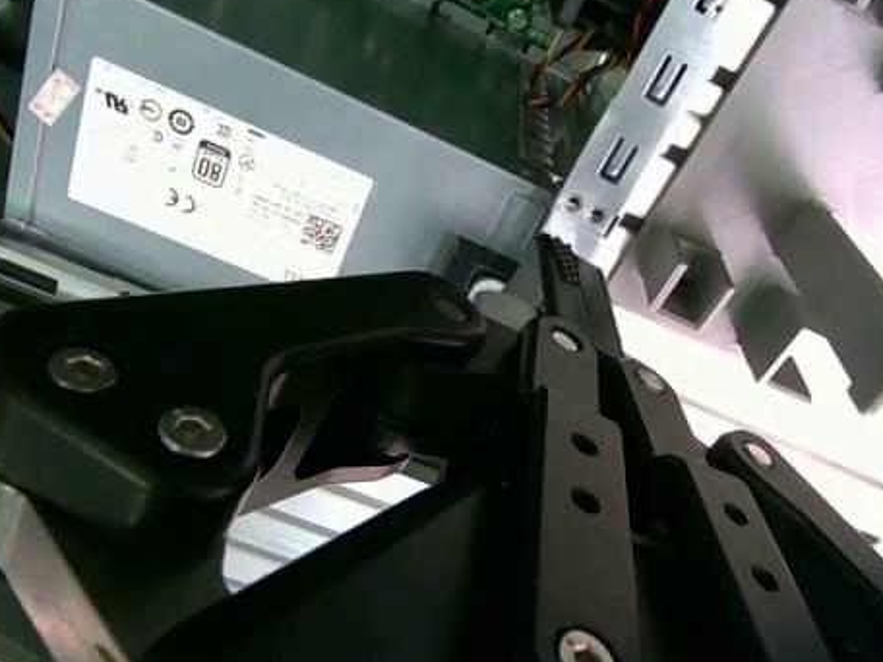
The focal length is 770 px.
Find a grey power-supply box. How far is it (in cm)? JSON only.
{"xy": [241, 115], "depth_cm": 20.2}
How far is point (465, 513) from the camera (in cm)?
8.8
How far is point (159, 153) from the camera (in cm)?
20.8
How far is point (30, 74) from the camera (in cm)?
19.7
